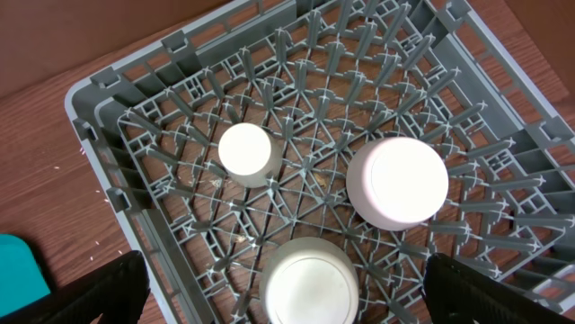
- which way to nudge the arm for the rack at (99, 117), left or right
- Left.
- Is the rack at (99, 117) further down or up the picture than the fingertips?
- Up.
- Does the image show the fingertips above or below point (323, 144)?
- Below.
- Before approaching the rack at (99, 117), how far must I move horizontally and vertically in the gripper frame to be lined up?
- 25.1 cm left, 3.7 cm down.
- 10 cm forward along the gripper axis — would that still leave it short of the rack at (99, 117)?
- Yes.
